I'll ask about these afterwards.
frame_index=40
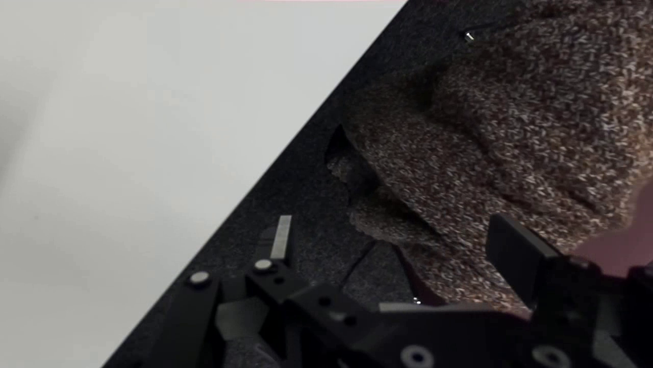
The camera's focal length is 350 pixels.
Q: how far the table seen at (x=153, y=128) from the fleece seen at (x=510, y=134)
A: about 27.2 centimetres
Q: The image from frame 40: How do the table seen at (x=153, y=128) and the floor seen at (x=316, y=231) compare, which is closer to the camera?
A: the table
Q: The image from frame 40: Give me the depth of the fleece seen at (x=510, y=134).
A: about 24.7 centimetres
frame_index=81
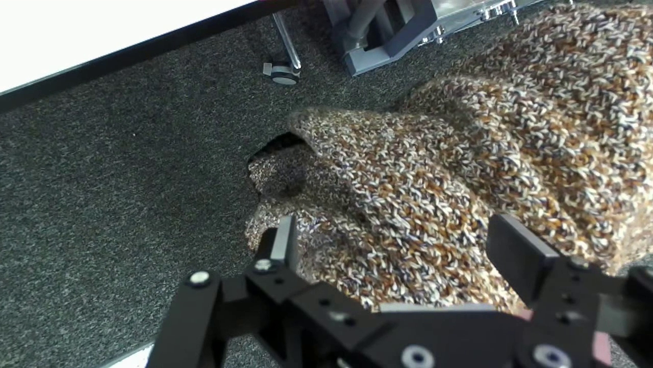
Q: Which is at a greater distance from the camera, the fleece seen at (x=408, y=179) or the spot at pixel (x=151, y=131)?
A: the spot at pixel (x=151, y=131)
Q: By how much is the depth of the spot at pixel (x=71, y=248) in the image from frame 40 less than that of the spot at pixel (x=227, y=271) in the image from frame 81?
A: 61.9 centimetres
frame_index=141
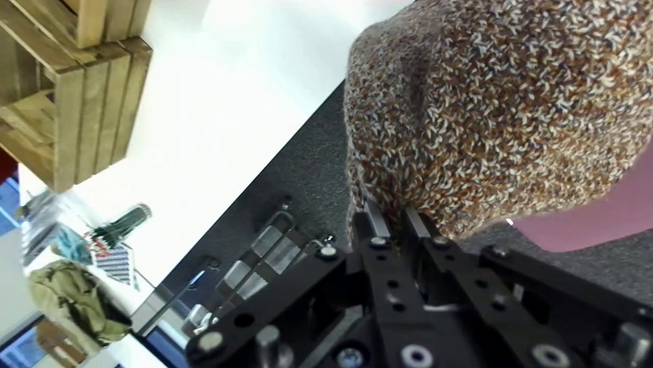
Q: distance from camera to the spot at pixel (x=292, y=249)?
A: about 198.9 centimetres
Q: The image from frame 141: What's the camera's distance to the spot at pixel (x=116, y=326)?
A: about 155.8 centimetres
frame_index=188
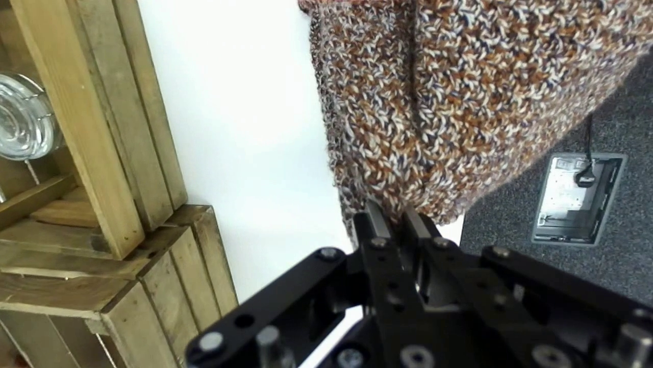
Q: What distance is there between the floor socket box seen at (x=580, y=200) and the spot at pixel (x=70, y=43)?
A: about 136.4 centimetres
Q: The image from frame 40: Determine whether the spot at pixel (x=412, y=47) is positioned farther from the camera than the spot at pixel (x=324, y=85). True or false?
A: true
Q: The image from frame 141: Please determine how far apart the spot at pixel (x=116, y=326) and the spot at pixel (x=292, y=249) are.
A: about 89.9 centimetres
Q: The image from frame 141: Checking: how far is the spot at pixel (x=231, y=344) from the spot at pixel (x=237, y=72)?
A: about 67.8 centimetres
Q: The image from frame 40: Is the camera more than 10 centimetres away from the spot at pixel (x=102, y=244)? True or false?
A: true
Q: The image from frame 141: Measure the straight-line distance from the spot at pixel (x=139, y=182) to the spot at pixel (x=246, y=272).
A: about 122.4 centimetres
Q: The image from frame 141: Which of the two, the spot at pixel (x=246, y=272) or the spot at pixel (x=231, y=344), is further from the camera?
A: the spot at pixel (x=246, y=272)
